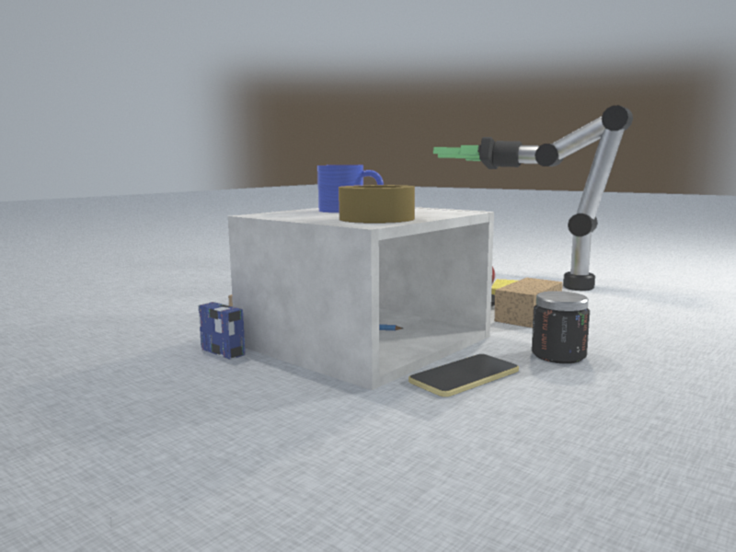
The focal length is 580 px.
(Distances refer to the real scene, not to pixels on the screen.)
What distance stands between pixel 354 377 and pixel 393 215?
230mm

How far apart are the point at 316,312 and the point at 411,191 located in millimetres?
219

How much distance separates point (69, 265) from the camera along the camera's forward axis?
5.685 feet

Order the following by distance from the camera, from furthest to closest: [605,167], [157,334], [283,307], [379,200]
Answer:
[605,167], [157,334], [283,307], [379,200]

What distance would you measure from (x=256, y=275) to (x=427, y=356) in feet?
0.956

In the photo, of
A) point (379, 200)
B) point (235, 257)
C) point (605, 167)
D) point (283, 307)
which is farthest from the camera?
point (605, 167)

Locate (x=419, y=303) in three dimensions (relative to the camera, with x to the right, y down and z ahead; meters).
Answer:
(0.096, 0.050, 1.077)

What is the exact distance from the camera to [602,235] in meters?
2.286

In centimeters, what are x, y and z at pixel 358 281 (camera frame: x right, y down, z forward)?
(-1.3, 0.8, 76.3)

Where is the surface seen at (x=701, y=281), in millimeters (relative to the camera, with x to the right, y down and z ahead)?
(821, 15, 1432)

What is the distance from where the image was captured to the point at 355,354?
2.583 ft

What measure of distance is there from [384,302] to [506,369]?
1.179 feet

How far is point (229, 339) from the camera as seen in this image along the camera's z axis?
89.3cm

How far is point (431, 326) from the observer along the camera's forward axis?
1.020 meters

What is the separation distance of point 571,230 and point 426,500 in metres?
0.960

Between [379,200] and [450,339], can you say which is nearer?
[379,200]

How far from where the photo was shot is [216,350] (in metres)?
0.920

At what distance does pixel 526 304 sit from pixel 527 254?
2.789ft

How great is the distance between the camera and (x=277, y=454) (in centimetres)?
60.9

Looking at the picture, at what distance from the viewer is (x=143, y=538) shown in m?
0.476

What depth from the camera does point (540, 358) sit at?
88.7cm

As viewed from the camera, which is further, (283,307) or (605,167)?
(605,167)
